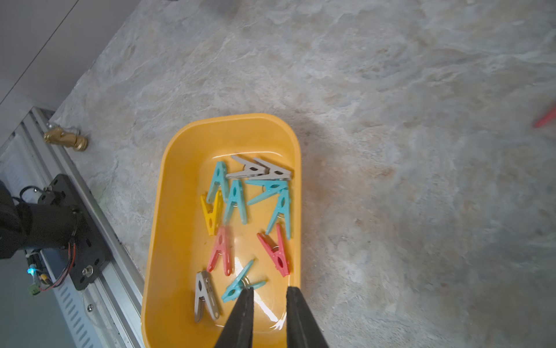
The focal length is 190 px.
To center the gripper on the teal clothespin @ <241, 283>, go left or right?

left

To center the gripper on the yellow box @ <180, 168>, go left or right?

left

How far in the gripper's pointing direction does the teal clothespin @ <241, 283> lie beyond the fingertips in centimeters?

9.8

fingertips to the yellow box @ <180, 168>, forward component along the gripper's pointing direction only in centimeters?

16.8

